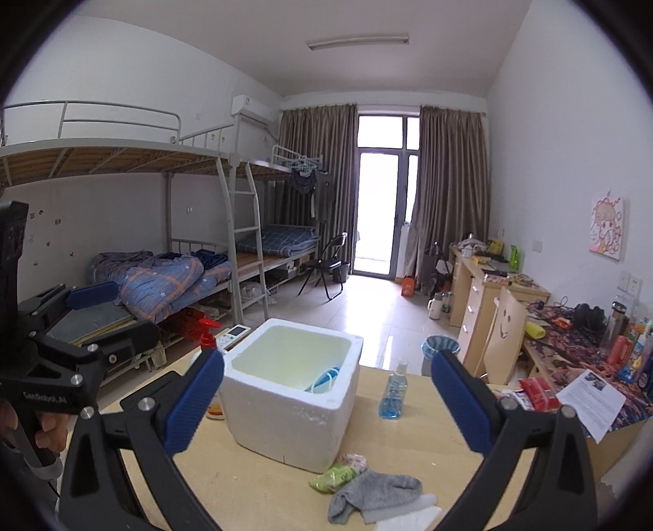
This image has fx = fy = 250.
Locate any floor tiles with one point. Don't guess: give 'skip' if it isn't shown.
(x=379, y=310)
Which object, the surface at (x=483, y=262) or the surface at (x=531, y=306), has more distance to the camera? Tell me briefly.
The more distant is the surface at (x=483, y=262).
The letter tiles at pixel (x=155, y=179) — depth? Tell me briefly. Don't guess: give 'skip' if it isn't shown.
skip
